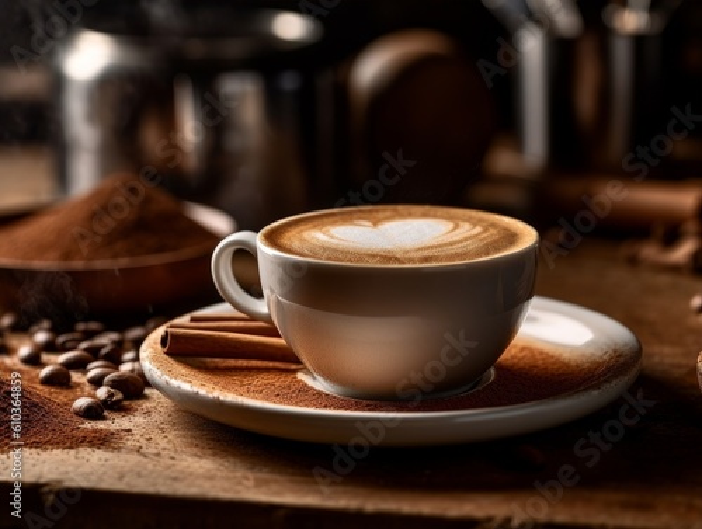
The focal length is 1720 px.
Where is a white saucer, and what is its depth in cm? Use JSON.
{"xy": [435, 416], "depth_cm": 52.5}
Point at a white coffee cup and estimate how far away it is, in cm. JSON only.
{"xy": [389, 295], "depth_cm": 54.7}
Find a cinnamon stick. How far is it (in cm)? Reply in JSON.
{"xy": [225, 345], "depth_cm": 60.0}
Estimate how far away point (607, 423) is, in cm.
57.5
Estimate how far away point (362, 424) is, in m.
0.52
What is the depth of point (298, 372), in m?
0.60
